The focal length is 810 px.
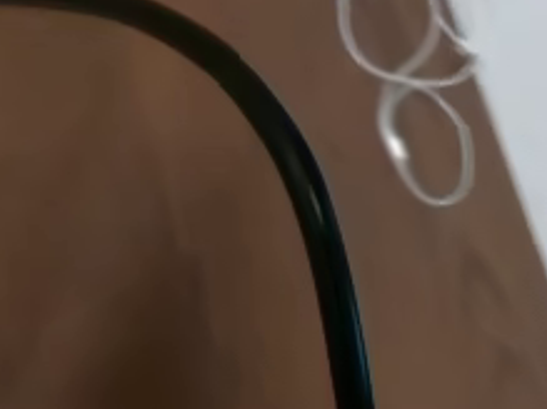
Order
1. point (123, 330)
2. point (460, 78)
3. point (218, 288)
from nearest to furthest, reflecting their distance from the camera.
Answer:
1. point (123, 330)
2. point (218, 288)
3. point (460, 78)

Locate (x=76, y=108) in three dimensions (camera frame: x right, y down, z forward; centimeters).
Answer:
(-11.2, -5.5, 48.4)

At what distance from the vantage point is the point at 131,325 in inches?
18.36

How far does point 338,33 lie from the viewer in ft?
2.08

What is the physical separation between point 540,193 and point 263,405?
0.34 metres

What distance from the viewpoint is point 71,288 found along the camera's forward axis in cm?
45.2

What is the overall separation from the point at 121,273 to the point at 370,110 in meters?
0.25

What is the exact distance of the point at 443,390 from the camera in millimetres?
592

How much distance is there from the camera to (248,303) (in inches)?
20.29

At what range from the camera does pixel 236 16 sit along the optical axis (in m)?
0.58

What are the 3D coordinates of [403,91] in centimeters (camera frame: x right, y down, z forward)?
(10.8, -9.3, 66.2)

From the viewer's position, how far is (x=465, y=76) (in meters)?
0.72

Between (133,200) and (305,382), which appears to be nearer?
(133,200)

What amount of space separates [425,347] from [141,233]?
0.775 ft

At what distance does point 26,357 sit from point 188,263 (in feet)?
0.37

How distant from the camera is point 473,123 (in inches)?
27.75

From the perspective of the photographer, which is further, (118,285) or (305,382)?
(305,382)

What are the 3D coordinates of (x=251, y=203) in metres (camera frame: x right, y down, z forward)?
(-0.013, -0.001, 0.538)

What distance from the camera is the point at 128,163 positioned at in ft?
1.62

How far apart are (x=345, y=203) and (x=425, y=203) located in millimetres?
85

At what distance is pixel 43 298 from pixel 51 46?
148 millimetres

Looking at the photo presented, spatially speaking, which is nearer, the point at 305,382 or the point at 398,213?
the point at 305,382

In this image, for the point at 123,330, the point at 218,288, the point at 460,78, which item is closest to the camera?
the point at 123,330
